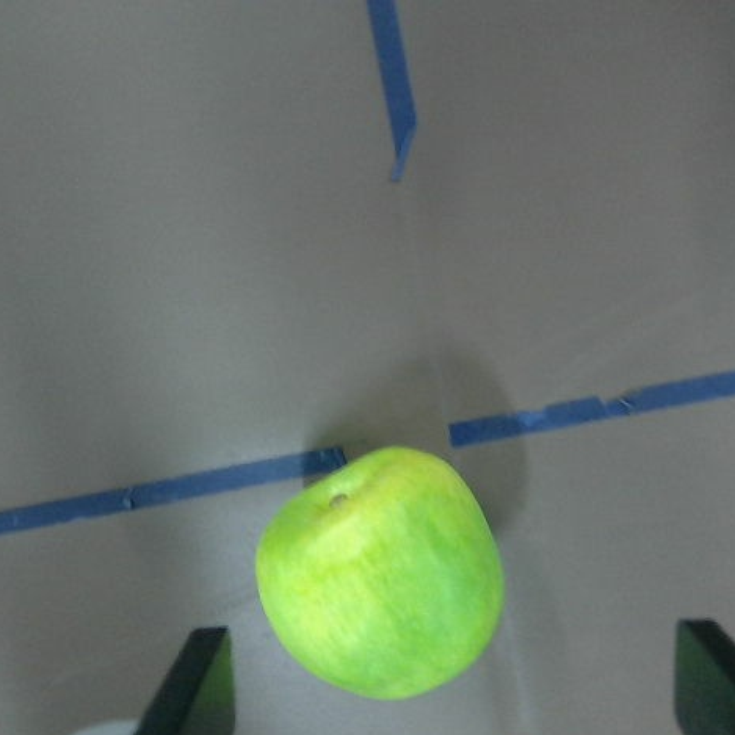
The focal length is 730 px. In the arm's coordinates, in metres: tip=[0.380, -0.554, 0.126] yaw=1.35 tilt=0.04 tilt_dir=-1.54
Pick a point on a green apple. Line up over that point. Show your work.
Green apple: pixel (380, 572)
Where the gripper would land: (442, 525)
Gap right in the picture ≈ -0.020 m
Gap up in the picture ≈ -0.015 m
Picture right, in the arm's axes = (cos(yaw), sin(yaw)) = (cos(1.35), sin(1.35)) = (0.219, 0.976)
Picture up, in the arm's axes = (-sin(yaw), cos(yaw)) = (-0.976, 0.219)
Move = gap right × picture right + gap up × picture up = -0.020 × (0.219, 0.976) + (-0.015) × (-0.976, 0.219) = (0.010, -0.023) m
New position = tip + move = (0.380, -0.554) + (0.010, -0.023) = (0.390, -0.577) m
Distance to move = √(0.010² + (-0.023)²) = 0.025 m
Lined up before moving (within 0.02 m)? 0.025 ≥ 0.02, so no
